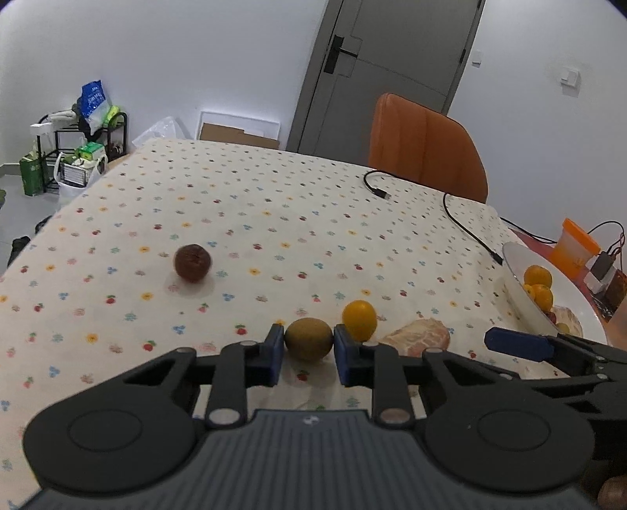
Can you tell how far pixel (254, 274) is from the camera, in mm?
214
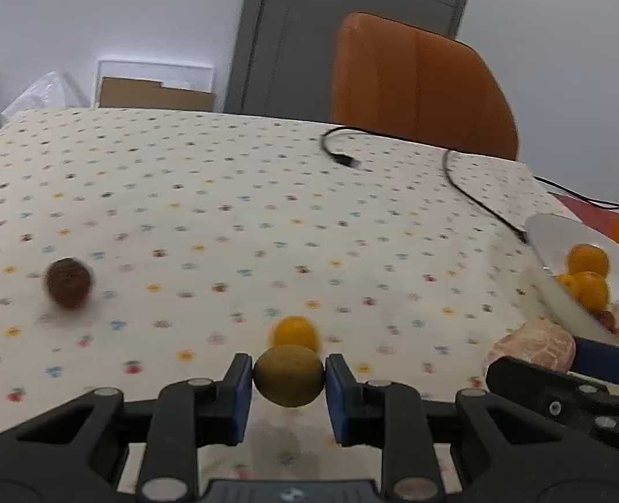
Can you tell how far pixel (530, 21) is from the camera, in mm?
1185
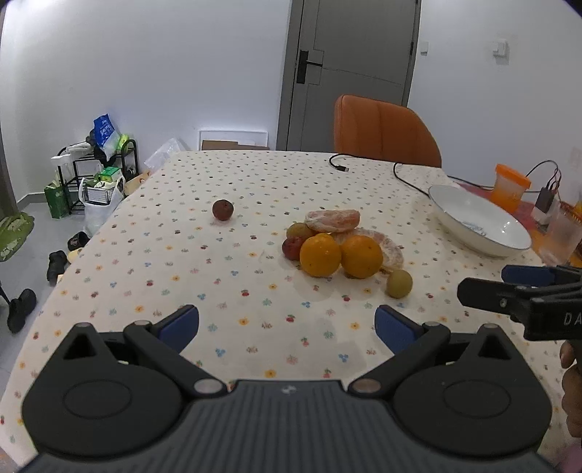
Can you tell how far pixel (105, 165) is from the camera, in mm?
1516
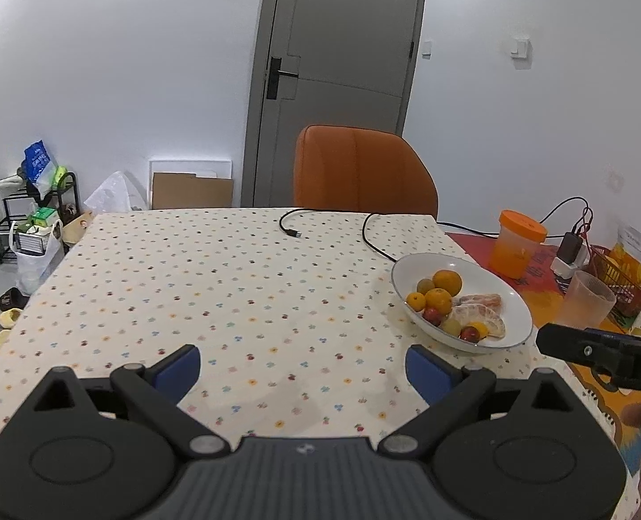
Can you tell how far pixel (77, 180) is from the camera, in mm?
1481
